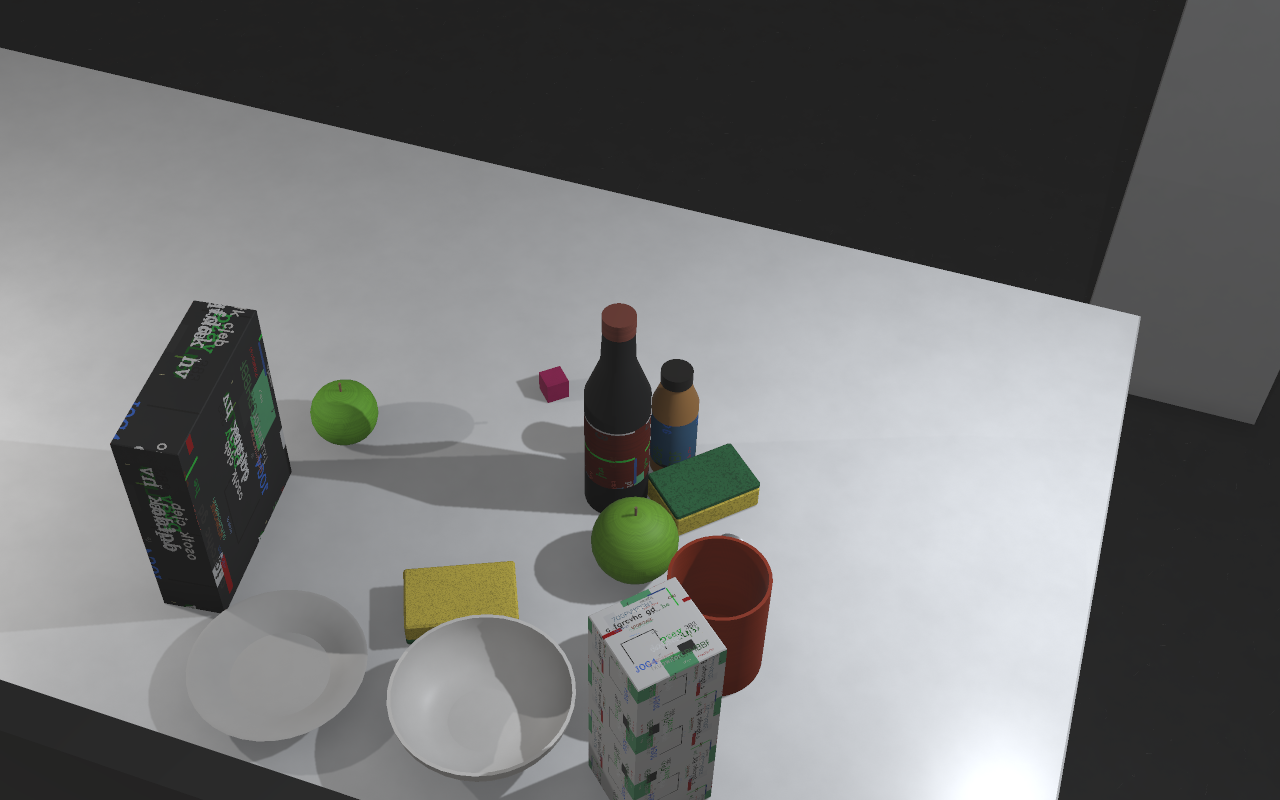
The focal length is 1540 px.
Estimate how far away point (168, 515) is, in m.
1.265
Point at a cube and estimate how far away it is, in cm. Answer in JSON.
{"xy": [554, 384], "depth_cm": 152.8}
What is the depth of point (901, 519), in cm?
144.9
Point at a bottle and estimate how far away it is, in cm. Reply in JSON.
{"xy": [617, 415], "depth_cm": 134.3}
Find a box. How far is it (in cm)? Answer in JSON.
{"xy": [204, 456], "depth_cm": 125.6}
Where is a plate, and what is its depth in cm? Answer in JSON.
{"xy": [276, 665], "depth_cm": 131.9}
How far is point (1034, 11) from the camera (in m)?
3.767
